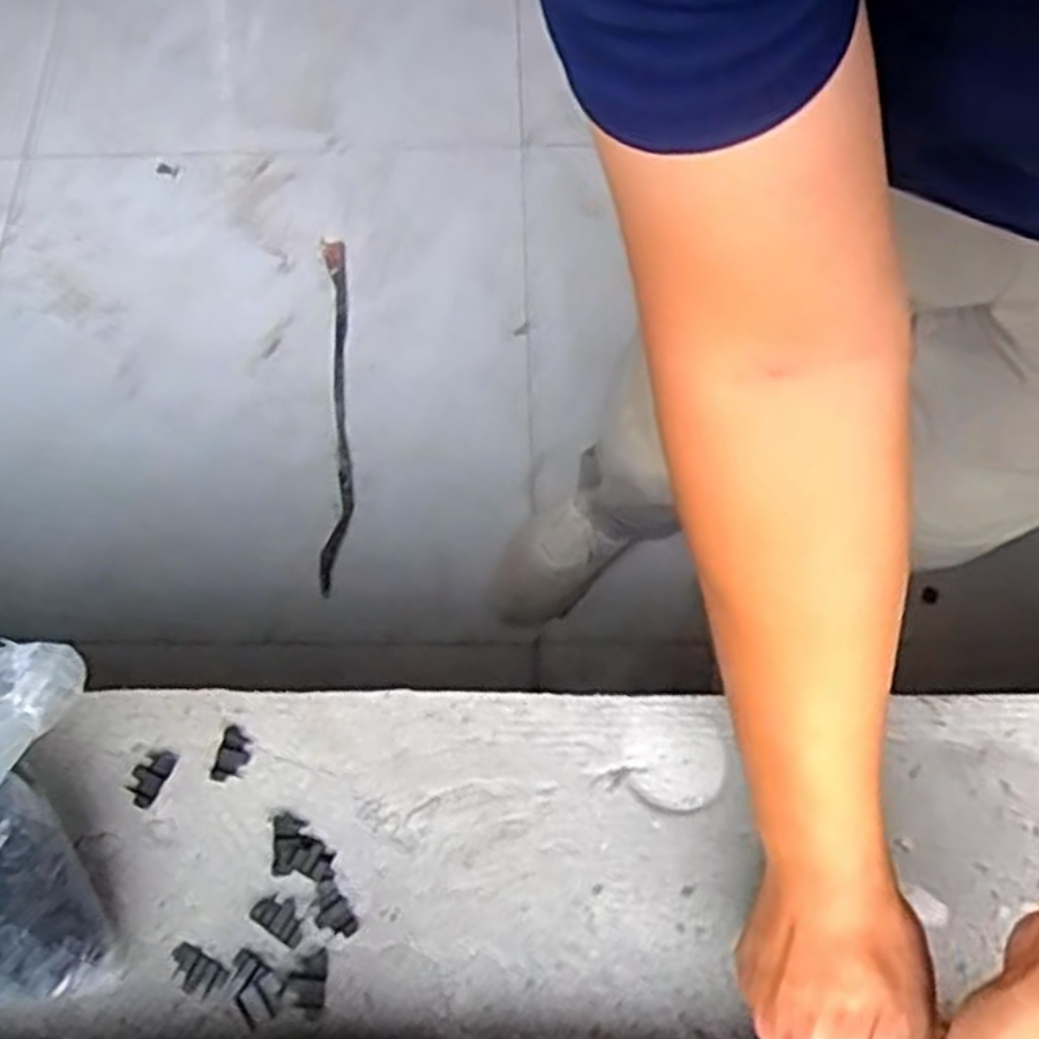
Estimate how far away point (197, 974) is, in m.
0.544
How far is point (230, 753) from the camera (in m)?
0.597
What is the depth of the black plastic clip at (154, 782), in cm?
59.6
